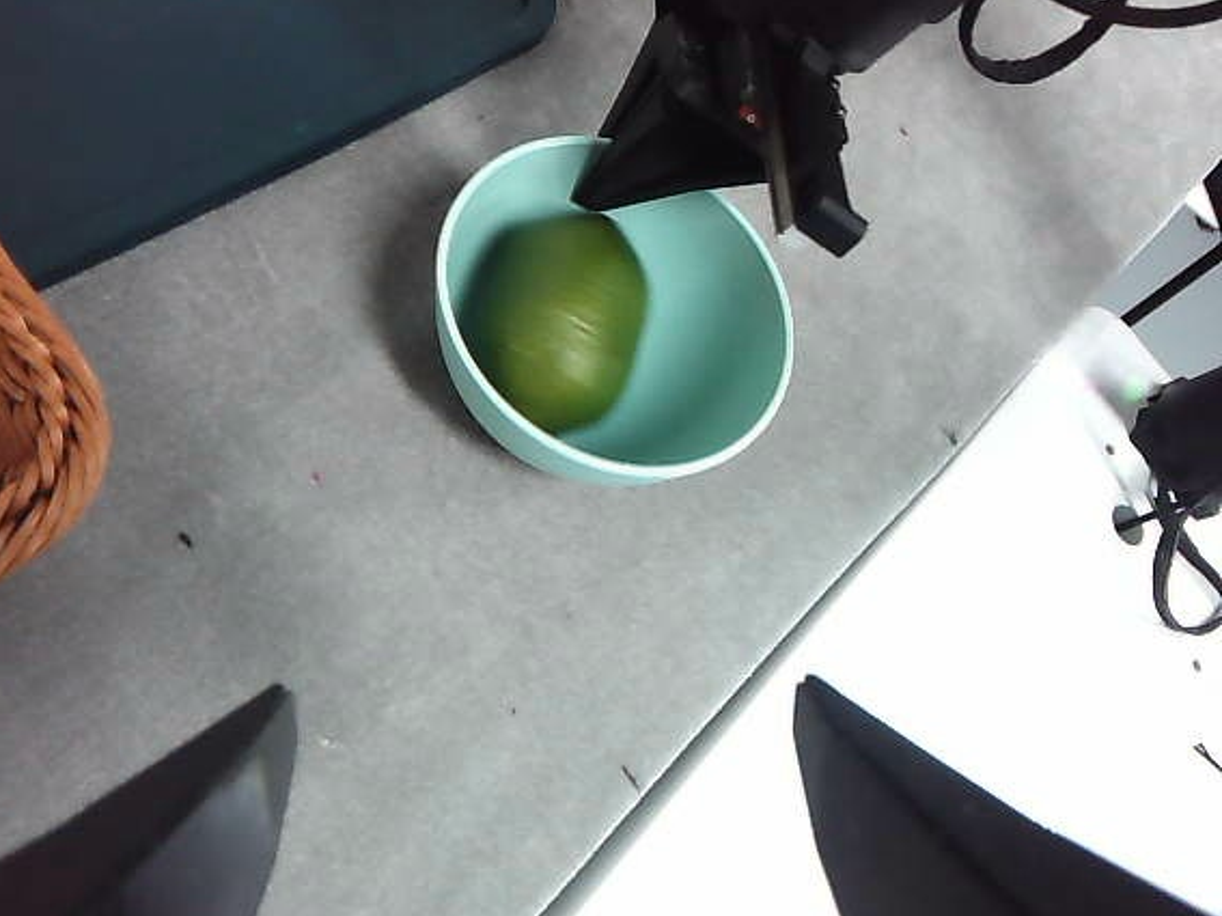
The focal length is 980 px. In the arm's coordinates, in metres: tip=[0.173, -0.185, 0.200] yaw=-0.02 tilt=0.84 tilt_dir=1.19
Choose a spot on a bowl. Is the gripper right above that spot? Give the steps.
Bowl: at (738, 367)
Going straight down, the gripper lands at: (321, 818)
Offset right in the picture ≈ 0.118 m
Offset up in the picture ≈ 0.142 m
Picture right, in the arm's axes = (cos(yaw), sin(yaw)) = (cos(-0.02), sin(-0.02)) = (1.000, -0.020)
Picture up, in the arm's axes = (-sin(yaw), cos(yaw)) = (0.020, 1.000)
Move = offset right * picture right + offset up * picture up = 0.118 * (1.000, -0.020) + 0.142 * (0.020, 1.000) = (0.121, 0.140) m
Target = tip + move = (0.173, -0.185) + (0.121, 0.140) = (0.294, -0.045) m
Distance to move = sqrt(0.121^2 + 0.140^2) = 0.185 m
Lined up (within 0.02 m)? 0.185 >= 0.02, so no
